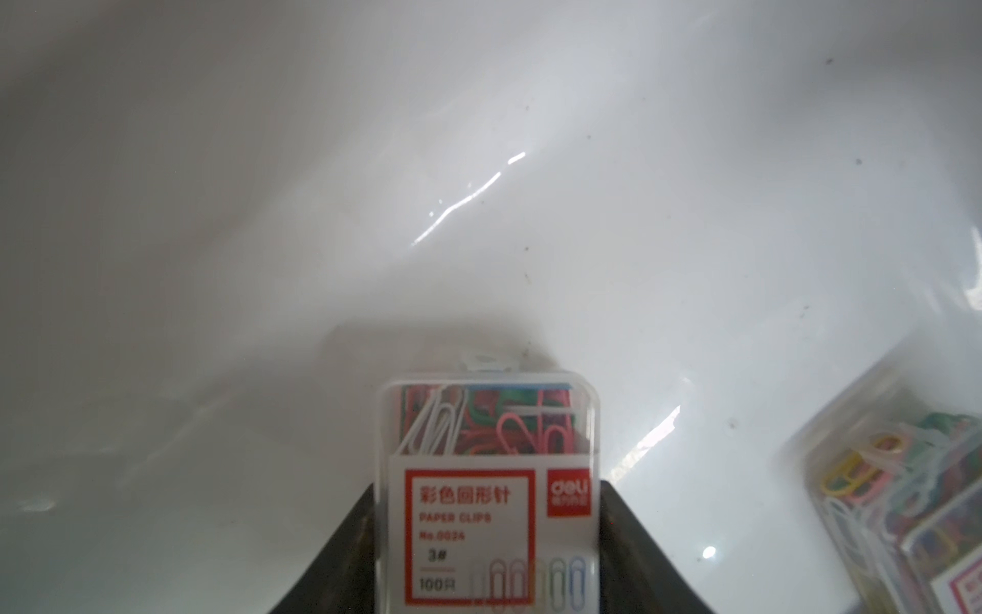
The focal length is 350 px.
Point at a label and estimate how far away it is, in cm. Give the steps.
Location: (492, 527)
Edge pixels: (388, 534), (597, 534)
Apparent span = 597 - 388 = 209 px
Real span ~ 4.5 cm
Depth = focal length * real span / apparent span = 350 * 4.5 / 209 = 7.5 cm
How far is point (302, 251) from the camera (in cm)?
9.2
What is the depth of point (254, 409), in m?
0.10
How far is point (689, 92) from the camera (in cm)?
9.6
